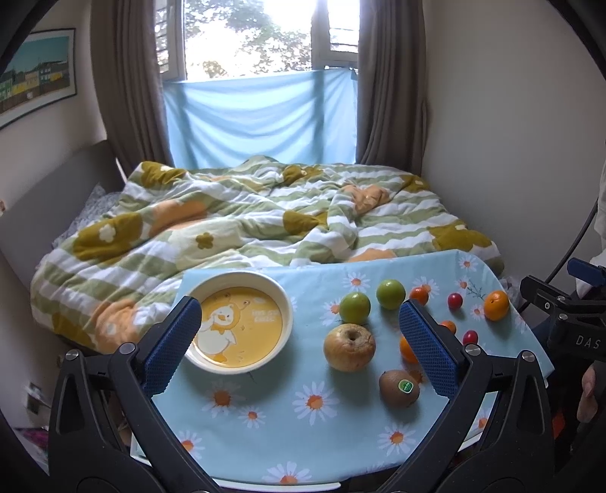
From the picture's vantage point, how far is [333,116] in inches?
56.56

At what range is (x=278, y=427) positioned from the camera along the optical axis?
0.228m

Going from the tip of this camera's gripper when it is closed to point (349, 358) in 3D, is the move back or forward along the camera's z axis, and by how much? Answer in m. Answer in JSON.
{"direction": "forward", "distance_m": 0.134}

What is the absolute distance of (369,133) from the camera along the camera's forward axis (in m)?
1.378

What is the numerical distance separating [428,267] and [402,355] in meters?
0.225

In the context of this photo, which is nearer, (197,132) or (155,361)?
(155,361)

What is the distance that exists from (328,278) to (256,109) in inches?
51.95

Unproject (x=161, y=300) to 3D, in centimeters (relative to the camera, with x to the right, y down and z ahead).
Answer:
(-41.5, 20.4, 58.1)

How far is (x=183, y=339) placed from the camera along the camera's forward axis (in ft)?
0.285

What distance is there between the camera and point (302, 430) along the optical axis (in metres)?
0.226

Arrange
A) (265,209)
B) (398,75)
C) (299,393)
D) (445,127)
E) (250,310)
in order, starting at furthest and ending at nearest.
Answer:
(398,75) > (445,127) > (265,209) > (250,310) > (299,393)

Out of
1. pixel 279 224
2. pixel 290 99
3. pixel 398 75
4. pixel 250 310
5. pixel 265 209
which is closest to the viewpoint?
pixel 250 310

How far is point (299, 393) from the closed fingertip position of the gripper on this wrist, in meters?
0.239

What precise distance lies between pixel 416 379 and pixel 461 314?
0.166 meters

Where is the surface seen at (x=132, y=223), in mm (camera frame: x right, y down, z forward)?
(-665, -32, 745)

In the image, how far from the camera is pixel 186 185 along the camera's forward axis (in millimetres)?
915

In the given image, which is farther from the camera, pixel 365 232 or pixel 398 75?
pixel 398 75

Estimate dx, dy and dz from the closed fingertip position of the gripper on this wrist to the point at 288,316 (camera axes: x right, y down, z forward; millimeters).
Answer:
(-20, 97, 214)

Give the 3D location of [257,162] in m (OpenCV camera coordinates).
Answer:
(-0.257, -0.403, 1.314)

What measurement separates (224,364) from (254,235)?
0.576 meters

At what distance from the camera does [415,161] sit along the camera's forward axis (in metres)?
1.380

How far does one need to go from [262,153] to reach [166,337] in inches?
62.24

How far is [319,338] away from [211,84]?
154.7cm

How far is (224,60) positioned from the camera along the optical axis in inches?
45.68

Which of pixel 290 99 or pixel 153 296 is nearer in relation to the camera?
pixel 153 296

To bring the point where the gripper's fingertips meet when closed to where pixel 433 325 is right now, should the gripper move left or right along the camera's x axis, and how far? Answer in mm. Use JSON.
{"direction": "right", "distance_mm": 56}

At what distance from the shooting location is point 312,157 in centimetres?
158.7
